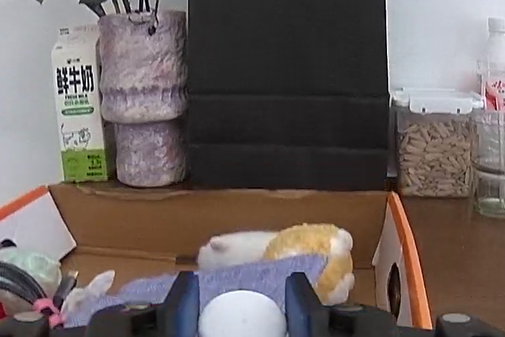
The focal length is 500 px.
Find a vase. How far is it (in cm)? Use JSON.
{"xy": [143, 50], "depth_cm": 63.1}
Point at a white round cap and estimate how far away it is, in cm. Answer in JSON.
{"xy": [243, 325], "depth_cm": 12.2}
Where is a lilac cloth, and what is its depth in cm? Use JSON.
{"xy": [265, 276], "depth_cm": 28.1}
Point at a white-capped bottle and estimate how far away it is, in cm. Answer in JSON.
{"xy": [499, 68], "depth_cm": 58.4}
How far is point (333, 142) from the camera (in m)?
0.600
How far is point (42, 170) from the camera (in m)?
0.870
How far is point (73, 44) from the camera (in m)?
0.686
